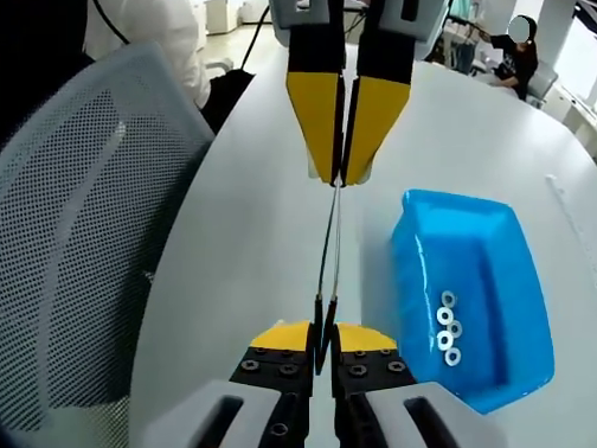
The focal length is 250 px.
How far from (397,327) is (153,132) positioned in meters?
0.291

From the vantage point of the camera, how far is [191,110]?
10.05 inches

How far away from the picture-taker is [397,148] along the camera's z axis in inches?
11.33

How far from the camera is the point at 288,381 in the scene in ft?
0.214

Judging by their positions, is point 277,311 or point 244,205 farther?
point 244,205

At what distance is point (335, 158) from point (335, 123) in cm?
1.5

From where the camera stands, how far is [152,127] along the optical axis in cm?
21.8

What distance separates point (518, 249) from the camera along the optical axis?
156 mm

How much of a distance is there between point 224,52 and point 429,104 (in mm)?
2880

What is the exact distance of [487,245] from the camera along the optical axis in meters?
0.197

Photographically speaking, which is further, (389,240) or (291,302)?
(389,240)

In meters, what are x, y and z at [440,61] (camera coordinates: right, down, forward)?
(1.270, -1.507, 1.675)

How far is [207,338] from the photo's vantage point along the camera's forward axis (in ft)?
0.529

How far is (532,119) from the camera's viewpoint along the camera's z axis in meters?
0.447

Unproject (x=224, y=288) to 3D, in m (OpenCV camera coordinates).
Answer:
(-0.058, 0.050, 0.184)

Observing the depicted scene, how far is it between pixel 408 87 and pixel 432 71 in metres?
0.632

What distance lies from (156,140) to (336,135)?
0.716 ft

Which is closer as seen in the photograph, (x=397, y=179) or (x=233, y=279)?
(x=233, y=279)

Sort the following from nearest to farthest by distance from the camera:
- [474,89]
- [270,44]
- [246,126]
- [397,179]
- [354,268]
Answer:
[354,268] < [397,179] < [246,126] < [474,89] < [270,44]

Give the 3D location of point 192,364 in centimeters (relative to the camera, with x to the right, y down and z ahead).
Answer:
(-7.9, 10.1, 14.9)

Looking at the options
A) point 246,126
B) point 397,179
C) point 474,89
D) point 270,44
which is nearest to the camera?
point 397,179

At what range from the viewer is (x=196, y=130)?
27.1 cm

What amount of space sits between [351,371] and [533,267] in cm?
18.8
